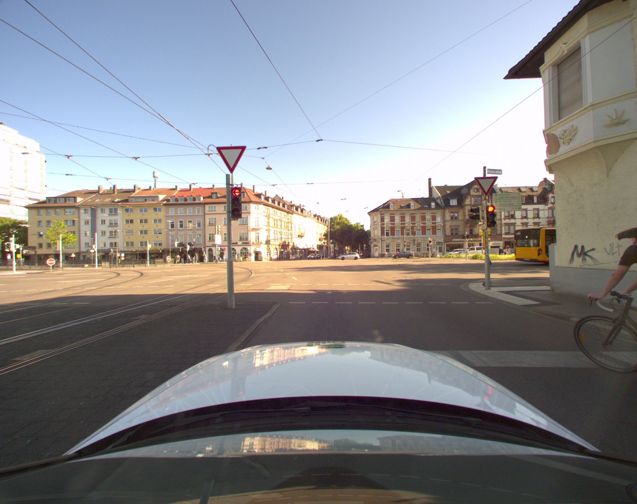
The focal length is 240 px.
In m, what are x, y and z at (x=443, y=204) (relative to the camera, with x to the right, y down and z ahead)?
(29.05, -10.98, 57.48)

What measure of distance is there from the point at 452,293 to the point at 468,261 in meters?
21.7

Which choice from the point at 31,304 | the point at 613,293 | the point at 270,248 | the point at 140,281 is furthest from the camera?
the point at 270,248

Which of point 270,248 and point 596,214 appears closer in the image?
point 596,214

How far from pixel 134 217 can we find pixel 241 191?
68580 millimetres

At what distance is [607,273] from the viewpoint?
9.30 ft

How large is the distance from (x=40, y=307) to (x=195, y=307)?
15.3ft

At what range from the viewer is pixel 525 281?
10.4 meters

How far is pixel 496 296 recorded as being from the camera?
7.80 metres

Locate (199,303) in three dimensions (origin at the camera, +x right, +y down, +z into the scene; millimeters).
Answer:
(-3594, 1516, 6915)

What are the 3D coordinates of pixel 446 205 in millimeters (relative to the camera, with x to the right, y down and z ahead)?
(29783, -10601, 57229)

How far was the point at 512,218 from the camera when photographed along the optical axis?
187ft

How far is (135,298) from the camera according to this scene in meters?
7.99

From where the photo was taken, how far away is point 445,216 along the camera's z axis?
188 ft

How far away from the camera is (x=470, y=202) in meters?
56.5

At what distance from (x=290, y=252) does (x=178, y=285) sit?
6397cm

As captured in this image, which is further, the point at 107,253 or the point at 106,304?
the point at 107,253

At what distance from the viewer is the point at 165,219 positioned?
2299 inches

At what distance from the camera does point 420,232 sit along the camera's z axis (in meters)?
57.6

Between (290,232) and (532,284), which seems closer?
(532,284)

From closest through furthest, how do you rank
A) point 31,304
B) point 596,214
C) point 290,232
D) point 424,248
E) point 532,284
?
point 596,214, point 31,304, point 532,284, point 424,248, point 290,232

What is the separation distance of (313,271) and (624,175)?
14.7m

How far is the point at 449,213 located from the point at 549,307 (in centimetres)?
5775
